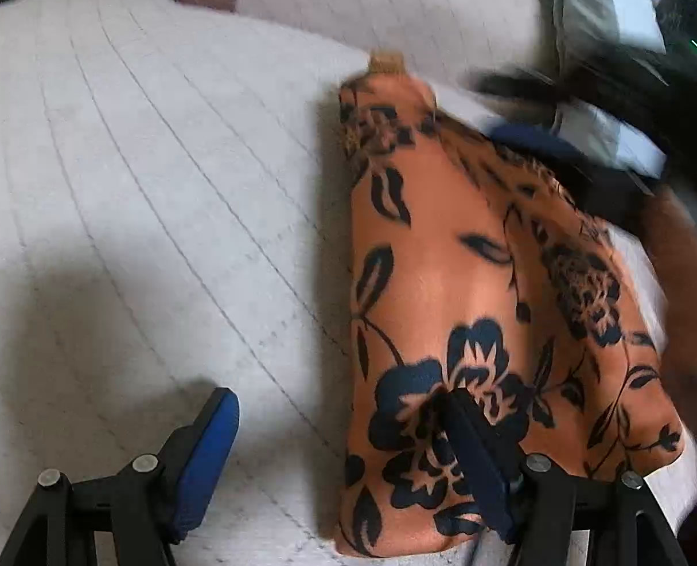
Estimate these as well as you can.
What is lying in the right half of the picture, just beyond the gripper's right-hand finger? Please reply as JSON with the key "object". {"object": "patterned fabric"}
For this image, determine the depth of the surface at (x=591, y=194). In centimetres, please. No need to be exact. about 16 centimeters
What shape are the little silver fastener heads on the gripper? Round
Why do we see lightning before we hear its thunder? Light travels much faster than sound.
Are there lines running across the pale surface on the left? Yes, there are
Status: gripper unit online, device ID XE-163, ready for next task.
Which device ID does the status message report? XE-163
